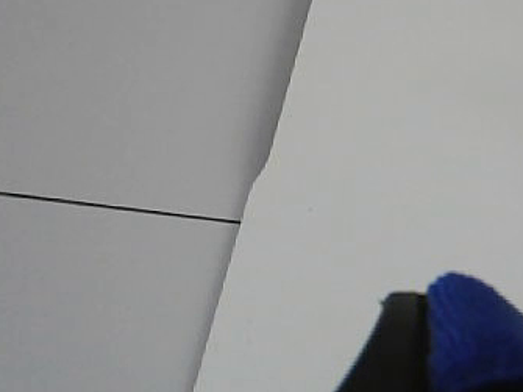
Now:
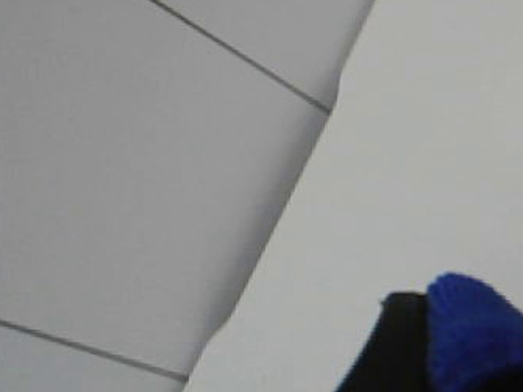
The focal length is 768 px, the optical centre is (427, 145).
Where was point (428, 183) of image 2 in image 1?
out of view
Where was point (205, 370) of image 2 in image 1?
[253, 211]
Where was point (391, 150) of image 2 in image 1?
out of view
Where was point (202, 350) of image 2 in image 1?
[247, 198]
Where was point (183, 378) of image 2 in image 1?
[235, 221]
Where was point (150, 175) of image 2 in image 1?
[157, 36]
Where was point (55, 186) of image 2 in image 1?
[65, 61]
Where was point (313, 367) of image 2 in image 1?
[353, 197]
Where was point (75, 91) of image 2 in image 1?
out of view
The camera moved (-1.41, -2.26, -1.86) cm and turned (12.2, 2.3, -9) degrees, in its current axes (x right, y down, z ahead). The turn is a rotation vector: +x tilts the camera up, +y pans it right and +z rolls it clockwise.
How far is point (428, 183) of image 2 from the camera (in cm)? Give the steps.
Match in image 1: out of view, so can't triangulate
Depth by eye ≈ 86.9 cm
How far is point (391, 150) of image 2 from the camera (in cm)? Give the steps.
Match in image 1: out of view, so can't triangulate
Depth by eye ≈ 94.4 cm
